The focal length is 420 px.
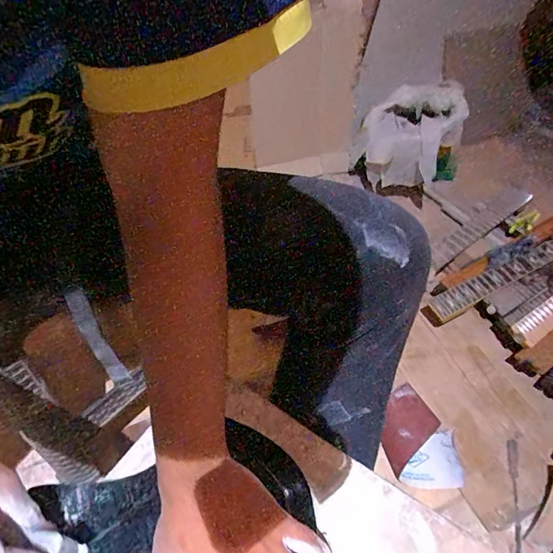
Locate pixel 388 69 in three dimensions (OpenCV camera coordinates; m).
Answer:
(0.332, -0.612, 1.237)

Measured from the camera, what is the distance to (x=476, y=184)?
1257mm

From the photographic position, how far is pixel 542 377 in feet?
2.923

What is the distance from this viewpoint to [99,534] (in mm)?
352

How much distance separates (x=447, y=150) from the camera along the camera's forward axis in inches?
50.33

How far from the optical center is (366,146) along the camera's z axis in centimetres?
129.4

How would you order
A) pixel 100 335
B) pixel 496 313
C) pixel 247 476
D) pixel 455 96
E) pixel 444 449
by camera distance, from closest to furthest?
pixel 247 476
pixel 100 335
pixel 444 449
pixel 496 313
pixel 455 96

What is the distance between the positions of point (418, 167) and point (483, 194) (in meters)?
0.237

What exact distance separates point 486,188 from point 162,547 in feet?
4.113

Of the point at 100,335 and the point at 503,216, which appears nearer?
the point at 100,335

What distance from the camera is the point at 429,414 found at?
2.605 feet

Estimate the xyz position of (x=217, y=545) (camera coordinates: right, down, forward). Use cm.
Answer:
(-4.3, 19.7, 30.6)

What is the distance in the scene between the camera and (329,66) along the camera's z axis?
4.481ft

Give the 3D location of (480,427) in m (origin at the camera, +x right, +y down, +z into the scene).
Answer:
(0.417, 0.309, 0.854)

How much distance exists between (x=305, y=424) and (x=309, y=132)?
3.891 ft

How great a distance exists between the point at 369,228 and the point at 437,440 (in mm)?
623

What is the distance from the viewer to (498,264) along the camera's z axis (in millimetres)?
1021

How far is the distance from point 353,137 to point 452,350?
732 mm

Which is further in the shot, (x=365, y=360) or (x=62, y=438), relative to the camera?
(x=62, y=438)

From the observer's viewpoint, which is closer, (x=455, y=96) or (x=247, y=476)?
(x=247, y=476)

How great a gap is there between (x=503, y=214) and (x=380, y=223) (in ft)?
3.325

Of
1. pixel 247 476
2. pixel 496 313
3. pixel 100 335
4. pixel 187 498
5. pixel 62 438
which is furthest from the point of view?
pixel 496 313

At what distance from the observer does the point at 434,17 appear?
45.47 inches
